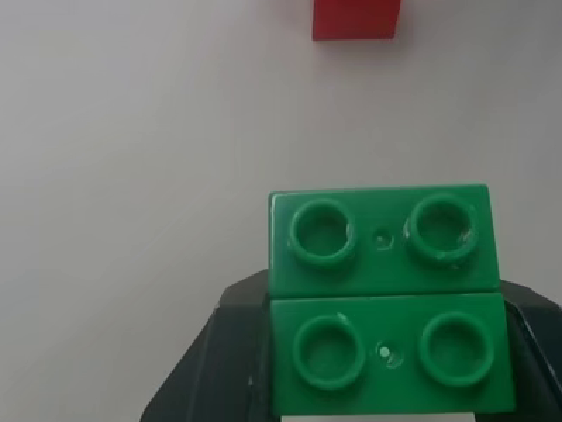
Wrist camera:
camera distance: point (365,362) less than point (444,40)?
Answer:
yes
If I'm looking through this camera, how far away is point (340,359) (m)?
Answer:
0.076 metres
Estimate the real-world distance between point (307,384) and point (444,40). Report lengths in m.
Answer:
0.161 metres
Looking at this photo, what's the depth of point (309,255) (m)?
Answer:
0.081 metres
